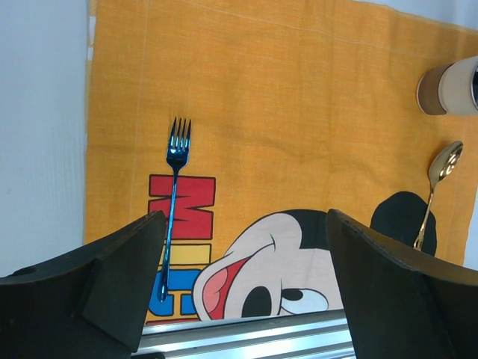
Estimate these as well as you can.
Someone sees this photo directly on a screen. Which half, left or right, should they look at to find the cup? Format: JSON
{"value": "right"}
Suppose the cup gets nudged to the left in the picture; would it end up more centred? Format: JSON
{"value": "yes"}
